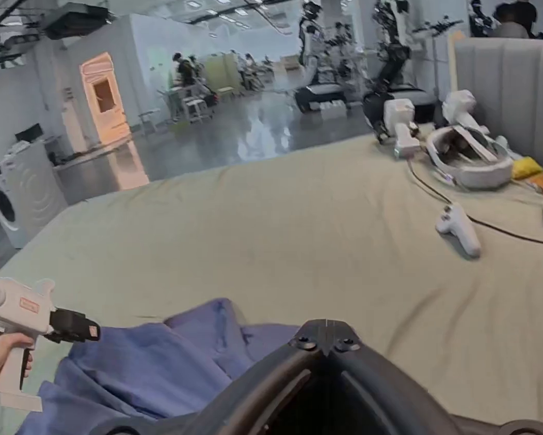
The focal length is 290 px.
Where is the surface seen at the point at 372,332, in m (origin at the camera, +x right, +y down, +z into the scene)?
(0.136, 0.165, 0.376)

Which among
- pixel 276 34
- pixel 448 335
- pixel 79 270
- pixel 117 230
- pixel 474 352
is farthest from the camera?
pixel 276 34

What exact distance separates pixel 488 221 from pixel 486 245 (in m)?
0.080

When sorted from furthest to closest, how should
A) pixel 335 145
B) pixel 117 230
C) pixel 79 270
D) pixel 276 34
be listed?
1. pixel 276 34
2. pixel 335 145
3. pixel 117 230
4. pixel 79 270

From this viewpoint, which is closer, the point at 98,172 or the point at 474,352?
the point at 474,352

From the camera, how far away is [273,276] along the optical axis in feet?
1.757

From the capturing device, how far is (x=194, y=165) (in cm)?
319.7

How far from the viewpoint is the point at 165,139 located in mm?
5050

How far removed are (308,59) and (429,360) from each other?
407.9 centimetres

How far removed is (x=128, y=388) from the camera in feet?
1.249

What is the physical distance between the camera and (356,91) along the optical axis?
3.924 meters

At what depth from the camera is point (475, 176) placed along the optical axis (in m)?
0.556

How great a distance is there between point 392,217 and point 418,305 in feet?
0.812

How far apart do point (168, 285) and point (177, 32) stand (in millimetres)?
8353

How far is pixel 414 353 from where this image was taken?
32.6 cm

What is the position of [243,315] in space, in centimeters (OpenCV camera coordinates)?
(-4.9, 16.2, 47.1)

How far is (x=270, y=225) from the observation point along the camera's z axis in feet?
2.263

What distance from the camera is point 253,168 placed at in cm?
106.7

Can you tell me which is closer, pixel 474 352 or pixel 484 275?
pixel 474 352

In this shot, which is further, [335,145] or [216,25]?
[216,25]

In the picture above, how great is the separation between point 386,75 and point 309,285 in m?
2.588

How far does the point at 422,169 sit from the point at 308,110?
349.3cm

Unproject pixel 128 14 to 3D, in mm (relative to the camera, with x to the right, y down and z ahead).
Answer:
(-3672, -4615, 5434)
